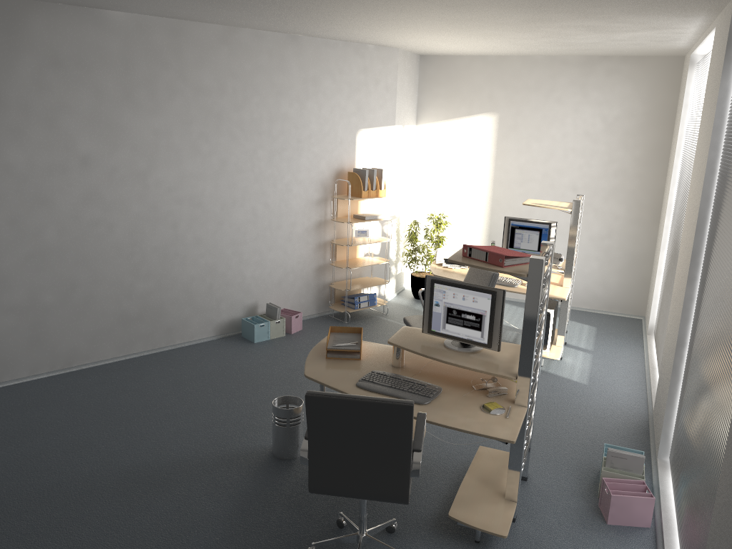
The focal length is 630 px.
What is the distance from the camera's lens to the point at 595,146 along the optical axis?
7.39 m

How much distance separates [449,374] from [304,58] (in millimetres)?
3933

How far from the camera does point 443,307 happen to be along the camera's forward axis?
12.7 feet

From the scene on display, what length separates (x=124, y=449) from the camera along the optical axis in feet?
14.1

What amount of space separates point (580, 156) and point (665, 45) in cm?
170

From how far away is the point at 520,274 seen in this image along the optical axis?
3340 millimetres

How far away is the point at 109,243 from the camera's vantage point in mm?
5504

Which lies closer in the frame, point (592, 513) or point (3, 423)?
point (592, 513)

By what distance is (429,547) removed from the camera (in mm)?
3427

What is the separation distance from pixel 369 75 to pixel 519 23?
2.36 m

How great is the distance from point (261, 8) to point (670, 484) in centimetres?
433

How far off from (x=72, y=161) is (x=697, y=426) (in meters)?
4.84

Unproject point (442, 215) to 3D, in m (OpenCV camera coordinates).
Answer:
(0.94, -0.73, 7.81)

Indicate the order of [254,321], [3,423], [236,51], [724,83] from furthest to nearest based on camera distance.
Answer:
1. [254,321]
2. [236,51]
3. [3,423]
4. [724,83]

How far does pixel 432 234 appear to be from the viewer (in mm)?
7771

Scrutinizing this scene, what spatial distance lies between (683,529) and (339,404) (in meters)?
2.03

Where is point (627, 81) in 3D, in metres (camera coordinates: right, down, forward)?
(2.94, -2.16, 7.12)

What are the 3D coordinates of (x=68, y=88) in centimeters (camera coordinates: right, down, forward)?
(-237, -148, 504)

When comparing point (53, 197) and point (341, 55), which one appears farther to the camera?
point (341, 55)

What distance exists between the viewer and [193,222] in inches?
236

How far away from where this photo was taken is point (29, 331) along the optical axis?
5.23 metres

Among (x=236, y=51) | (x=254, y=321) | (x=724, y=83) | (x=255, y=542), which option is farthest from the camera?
(x=254, y=321)

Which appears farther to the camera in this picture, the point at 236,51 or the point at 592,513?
the point at 236,51
